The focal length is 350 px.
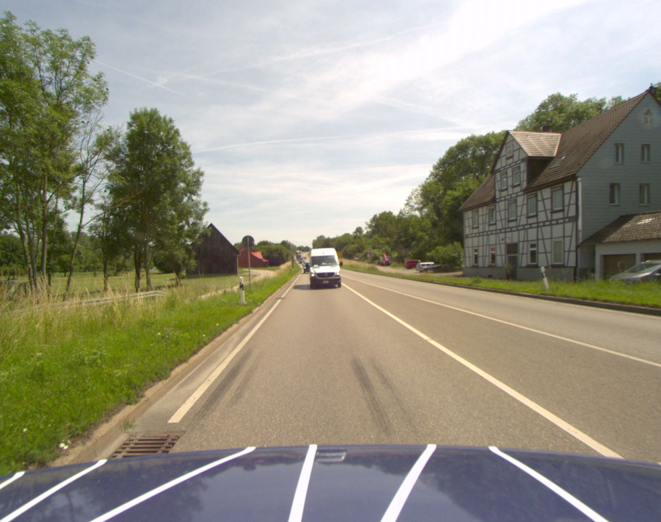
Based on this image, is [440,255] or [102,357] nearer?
[102,357]

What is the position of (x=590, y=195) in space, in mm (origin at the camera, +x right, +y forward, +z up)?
(19051, 27047, 4759)

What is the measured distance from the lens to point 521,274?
33139 millimetres

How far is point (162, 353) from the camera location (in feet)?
18.6

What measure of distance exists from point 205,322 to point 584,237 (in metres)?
28.7

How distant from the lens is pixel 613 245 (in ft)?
81.6

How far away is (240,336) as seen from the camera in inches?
335

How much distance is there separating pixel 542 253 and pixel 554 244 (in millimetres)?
1464

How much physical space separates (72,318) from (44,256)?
1279cm

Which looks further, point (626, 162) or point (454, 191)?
point (454, 191)

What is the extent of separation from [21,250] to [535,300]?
23177mm

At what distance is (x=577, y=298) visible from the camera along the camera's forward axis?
39.2 feet

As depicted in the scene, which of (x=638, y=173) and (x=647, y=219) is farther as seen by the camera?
(x=638, y=173)

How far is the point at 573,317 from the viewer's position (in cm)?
959

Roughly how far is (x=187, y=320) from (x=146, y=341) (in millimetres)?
2651

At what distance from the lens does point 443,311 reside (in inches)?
442

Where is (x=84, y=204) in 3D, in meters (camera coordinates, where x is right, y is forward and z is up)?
(-11.75, 16.20, 2.68)

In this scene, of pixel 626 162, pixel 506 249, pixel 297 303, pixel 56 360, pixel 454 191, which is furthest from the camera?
pixel 454 191

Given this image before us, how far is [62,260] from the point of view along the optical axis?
20431 mm

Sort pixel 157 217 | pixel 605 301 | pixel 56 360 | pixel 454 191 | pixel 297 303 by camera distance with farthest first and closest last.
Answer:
1. pixel 454 191
2. pixel 157 217
3. pixel 297 303
4. pixel 605 301
5. pixel 56 360

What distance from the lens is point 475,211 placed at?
134 feet

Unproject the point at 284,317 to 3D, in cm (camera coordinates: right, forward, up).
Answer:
(-156, 1137, -186)

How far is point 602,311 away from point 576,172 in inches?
821
